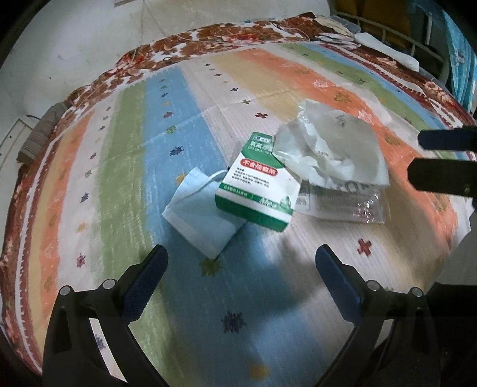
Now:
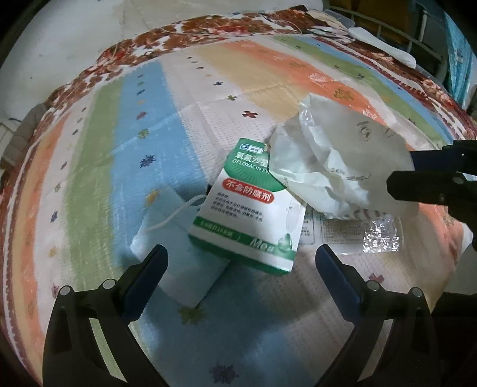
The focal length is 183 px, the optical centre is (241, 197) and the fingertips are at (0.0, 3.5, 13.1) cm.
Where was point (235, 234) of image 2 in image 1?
[249, 195]
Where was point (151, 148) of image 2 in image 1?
[179, 140]
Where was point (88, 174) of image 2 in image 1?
[120, 161]
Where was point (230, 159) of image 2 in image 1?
[246, 146]
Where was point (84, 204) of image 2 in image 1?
[118, 185]
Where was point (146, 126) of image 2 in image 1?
[173, 123]
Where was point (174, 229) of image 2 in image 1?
[200, 198]
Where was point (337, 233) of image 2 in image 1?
[328, 203]
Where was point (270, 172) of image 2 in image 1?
[274, 154]
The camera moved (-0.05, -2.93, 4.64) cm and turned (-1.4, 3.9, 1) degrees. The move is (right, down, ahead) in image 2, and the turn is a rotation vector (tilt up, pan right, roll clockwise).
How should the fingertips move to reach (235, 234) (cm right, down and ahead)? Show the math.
Same point in image 1: (249, 195)
Lens distortion: small
With the camera's turn undone = (249, 195) rotated by (1.4, -3.9, -1) degrees = (236, 190)
Parallax in y = 190 - 234 = -44 px
Pixels from centre = 190 - 197 = -7 px
Depth = (focal length · move down - pixels from centre · move ahead) / parallax = (183 · (-2.93) - (-7) · 4.64) / (-44) = (-536.19 - (-32.48)) / (-44) = -503.71 / (-44) = 11.4 cm
Right of the camera = (x - centre x) · depth / focal length = (235 - 241) · 11.4 / 183 = -0.4 cm
Down from the camera = (y - centre y) · depth / focal length = (234 - 197) · 11.4 / 183 = 2.3 cm
Offset = (right, down, depth) - fingertips = (-0.4, 2.3, 11.4) - (0.0, 3.5, 13.1) = (-0.4, -1.2, -1.7) cm
Would the fingertips close on that exact spot? maybe
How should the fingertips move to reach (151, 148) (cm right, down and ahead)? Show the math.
Same point in image 1: (179, 140)
Lens distortion: too large to triangulate
Estimated depth ≈ 21.1 cm
Right of the camera ≈ -11.6 cm
Down from the camera ≈ -6.3 cm
Offset = (right, down, depth) - fingertips = (-11.6, -6.3, 21.1) - (0.0, 3.5, 13.1) = (-11.6, -9.8, 8.0) cm
Would the fingertips close on that exact spot? no
